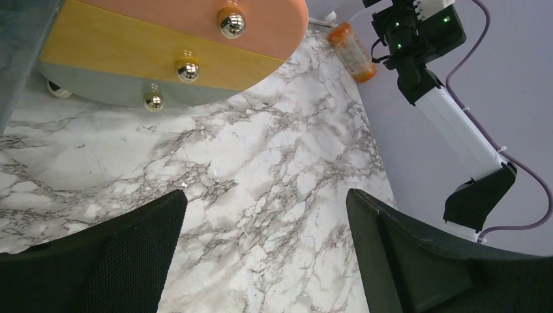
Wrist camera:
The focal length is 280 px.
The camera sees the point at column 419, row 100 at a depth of 526 millimeters.
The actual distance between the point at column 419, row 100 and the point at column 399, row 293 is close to 516 millimeters.
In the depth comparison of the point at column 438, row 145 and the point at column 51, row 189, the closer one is the point at column 51, row 189.
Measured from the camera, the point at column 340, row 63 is 826 millimeters away.
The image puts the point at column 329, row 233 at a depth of 588 millimeters.
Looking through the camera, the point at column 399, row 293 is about 89 millimeters away.
